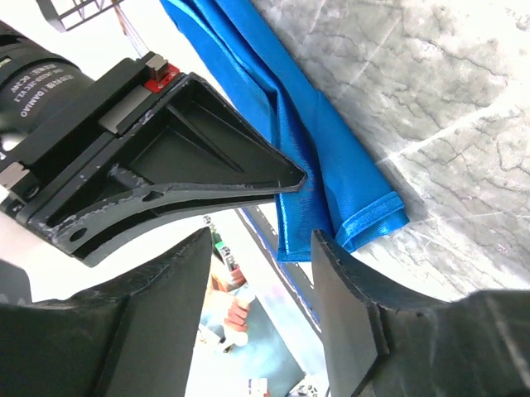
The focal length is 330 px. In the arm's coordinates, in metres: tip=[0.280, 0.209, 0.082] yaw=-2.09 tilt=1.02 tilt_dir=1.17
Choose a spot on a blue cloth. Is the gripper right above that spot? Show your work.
Blue cloth: pixel (346, 198)
Where the gripper would land: (346, 190)
Gap right in the picture ≈ 0.002 m
Gap up in the picture ≈ -0.003 m
Picture right, in the arm's axes = (cos(yaw), sin(yaw)) = (cos(-2.09), sin(-2.09)) = (-0.496, -0.868)
Picture up, in the arm's axes = (-sin(yaw), cos(yaw)) = (0.868, -0.496)
Move = gap right × picture right + gap up × picture up = 0.002 × (-0.496, -0.868) + (-0.003) × (0.868, -0.496) = (-0.004, 0.000) m
Goal = tip + move = (0.280, 0.209) + (-0.004, 0.000) = (0.276, 0.209) m
Length of the move = √((-0.004)² + 0.000²) = 0.004 m
Lined up (within 0.02 m)? 0.004 < 0.02, so yes
